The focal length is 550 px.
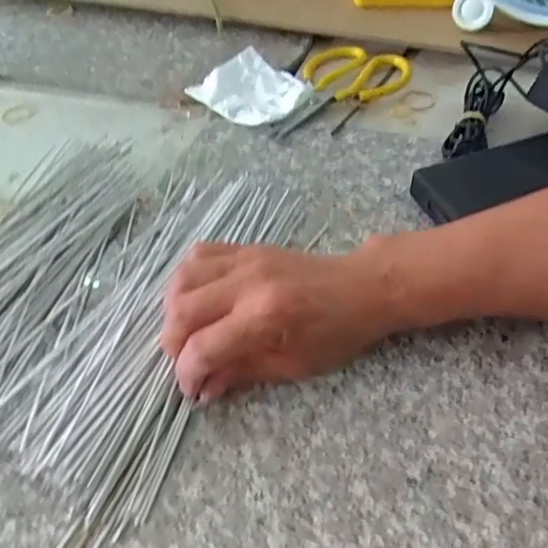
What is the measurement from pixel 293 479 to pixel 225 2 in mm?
687

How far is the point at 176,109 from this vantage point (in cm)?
58.3

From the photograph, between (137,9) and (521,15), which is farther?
(137,9)

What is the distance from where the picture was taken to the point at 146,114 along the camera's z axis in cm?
57.0

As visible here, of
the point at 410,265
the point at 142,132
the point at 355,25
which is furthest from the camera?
the point at 355,25

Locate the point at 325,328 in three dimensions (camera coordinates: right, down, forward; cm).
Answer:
(2.8, 3.0, 30.6)

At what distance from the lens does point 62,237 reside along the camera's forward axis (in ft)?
1.38

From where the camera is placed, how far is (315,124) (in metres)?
0.52

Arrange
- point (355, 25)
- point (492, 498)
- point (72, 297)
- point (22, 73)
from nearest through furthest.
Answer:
point (492, 498)
point (72, 297)
point (22, 73)
point (355, 25)

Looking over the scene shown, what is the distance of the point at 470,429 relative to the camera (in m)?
0.31

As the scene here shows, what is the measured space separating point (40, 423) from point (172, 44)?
488 millimetres

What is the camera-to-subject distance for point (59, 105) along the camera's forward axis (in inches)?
23.11

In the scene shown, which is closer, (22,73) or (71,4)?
(22,73)

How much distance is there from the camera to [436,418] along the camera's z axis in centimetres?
31.6

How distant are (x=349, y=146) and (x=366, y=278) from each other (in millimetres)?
213

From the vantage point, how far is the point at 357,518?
28.2cm

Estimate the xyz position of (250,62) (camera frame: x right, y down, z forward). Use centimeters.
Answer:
(-2.5, -22.3, 58.4)

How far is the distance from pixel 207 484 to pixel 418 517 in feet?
0.36

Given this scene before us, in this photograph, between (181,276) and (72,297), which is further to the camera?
(72,297)

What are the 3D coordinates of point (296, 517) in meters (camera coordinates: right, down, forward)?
(0.012, 0.125, 0.285)

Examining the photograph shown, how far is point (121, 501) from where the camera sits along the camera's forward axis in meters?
0.29

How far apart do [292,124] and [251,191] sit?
0.379 ft

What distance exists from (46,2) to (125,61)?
21.5 centimetres
